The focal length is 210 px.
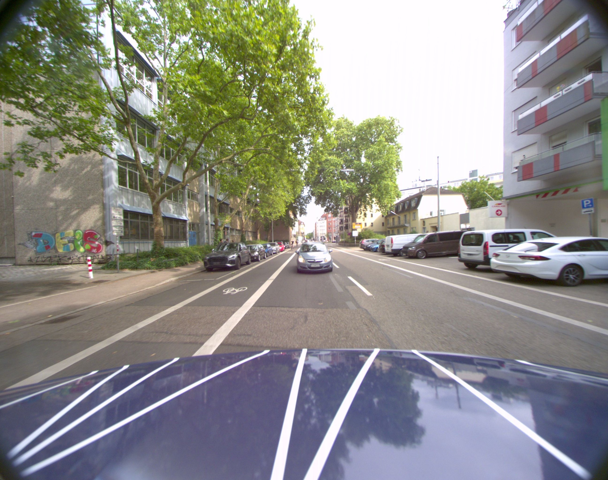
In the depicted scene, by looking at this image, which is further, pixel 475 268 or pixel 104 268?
pixel 104 268

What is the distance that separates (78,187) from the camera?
14.0 metres

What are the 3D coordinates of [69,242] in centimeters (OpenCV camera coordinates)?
(-1550, -1, 1404)

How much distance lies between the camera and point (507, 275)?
7172 mm

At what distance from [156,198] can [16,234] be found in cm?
1026

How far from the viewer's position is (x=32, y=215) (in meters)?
14.1

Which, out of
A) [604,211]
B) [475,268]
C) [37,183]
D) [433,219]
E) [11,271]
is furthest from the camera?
[433,219]

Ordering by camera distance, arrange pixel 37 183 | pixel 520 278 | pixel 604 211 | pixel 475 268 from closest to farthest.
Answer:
pixel 520 278
pixel 475 268
pixel 37 183
pixel 604 211

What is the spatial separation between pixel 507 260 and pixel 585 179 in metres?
9.29

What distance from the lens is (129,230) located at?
1561 cm

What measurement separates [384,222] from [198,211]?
5165 cm

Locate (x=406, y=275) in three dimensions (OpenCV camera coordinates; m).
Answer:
(4.55, 1.47, 9.56)

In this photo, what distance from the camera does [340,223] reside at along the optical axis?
77.4m

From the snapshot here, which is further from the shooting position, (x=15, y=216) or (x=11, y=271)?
(x=15, y=216)

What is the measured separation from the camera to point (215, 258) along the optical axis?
38.1ft

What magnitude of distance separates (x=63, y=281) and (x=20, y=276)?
3605 mm

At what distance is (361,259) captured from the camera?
681 inches

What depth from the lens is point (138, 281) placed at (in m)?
9.46

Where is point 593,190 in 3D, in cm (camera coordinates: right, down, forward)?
(1543, -278, 1145)

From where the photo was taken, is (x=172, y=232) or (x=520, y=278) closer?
(x=520, y=278)

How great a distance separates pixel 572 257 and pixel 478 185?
164 ft

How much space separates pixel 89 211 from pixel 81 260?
10.7 feet

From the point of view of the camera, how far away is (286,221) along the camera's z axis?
2008 inches
